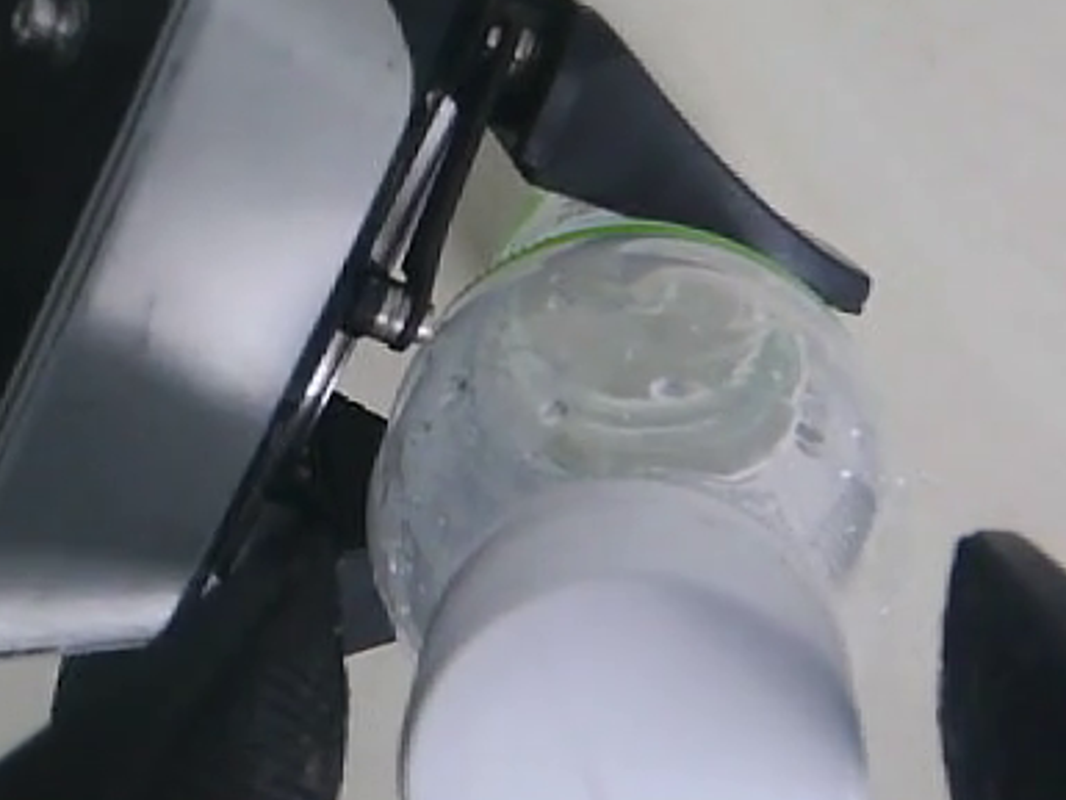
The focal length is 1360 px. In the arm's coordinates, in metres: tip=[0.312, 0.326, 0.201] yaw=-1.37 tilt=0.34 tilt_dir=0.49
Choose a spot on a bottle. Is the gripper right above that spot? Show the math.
Bottle: pixel (627, 469)
Going straight down, the gripper lands at: (650, 639)
Gap right in the image ≈ -0.004 m
Gap up in the image ≈ 0.012 m
Image right, in the arm's axes = (cos(yaw), sin(yaw)) = (cos(-1.37), sin(-1.37)) = (0.199, -0.980)
Image up, in the arm's axes = (-sin(yaw), cos(yaw)) = (0.980, 0.199)
Move = gap right × image right + gap up × image up = -0.004 × (0.199, -0.980) + 0.012 × (0.980, 0.199) = (0.011, 0.006) m
Goal = tip + move = (0.312, 0.326) + (0.011, 0.006) = (0.323, 0.332) m
Distance to move = √(0.011² + 0.006²) = 0.013 m
Lined up (within 0.02 m)? 0.013 < 0.02, so yes
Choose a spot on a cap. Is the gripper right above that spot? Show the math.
Cap: pixel (632, 746)
Going straight down, the gripper lands at: (650, 639)
Gap right in the image ≈ 0.000 m
Gap up in the image ≈ -0.006 m
Image right, in the arm's axes = (cos(yaw), sin(yaw)) = (cos(-1.37), sin(-1.37)) = (0.199, -0.980)
Image up, in the arm's axes = (-sin(yaw), cos(yaw)) = (0.980, 0.199)
Move = gap right × image right + gap up × image up = 0.000 × (0.199, -0.980) + (-0.006) × (0.980, 0.199) = (-0.006, -0.001) m
Goal = tip + move = (0.312, 0.326) + (-0.006, -0.001) = (0.306, 0.325) m
Distance to move = √((-0.006)² + (-0.001)²) = 0.006 m
Lined up (within 0.02 m)? 0.006 < 0.02, so yes
